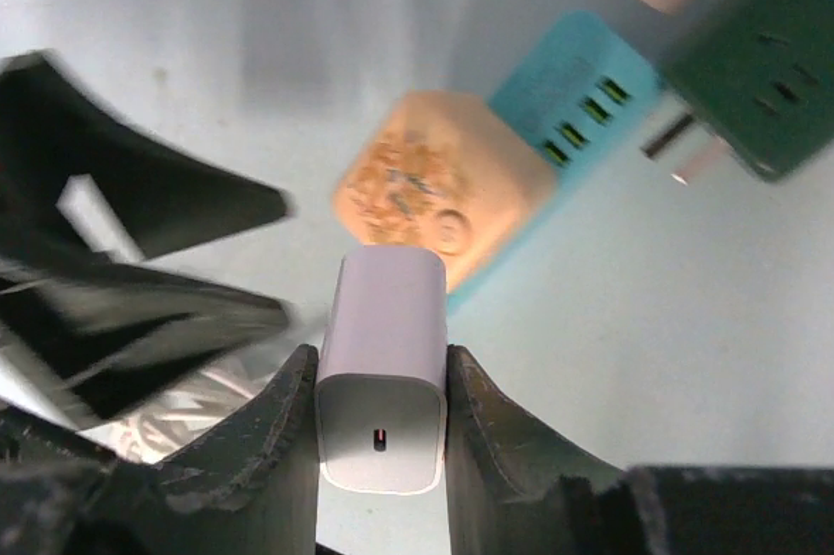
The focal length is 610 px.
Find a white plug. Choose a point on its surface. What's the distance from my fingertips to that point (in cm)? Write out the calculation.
Where the fingertips would meet: at (383, 356), depth ≈ 14.9 cm
White plug: at (383, 360), depth ≈ 11.9 cm
Ahead = object depth − fingertip depth = 11.9 − 14.9 = -3.0 cm
Right of the fingertips ≈ 0.0 cm
Down from the fingertips ≈ -0.3 cm
Straight-line distance = √(ahead² + right² + down²) = √((-3.0)² + 0.0² + (-0.3)²) = 3.0 cm
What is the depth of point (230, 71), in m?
0.347
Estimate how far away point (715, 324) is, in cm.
25.2
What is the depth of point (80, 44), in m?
0.401
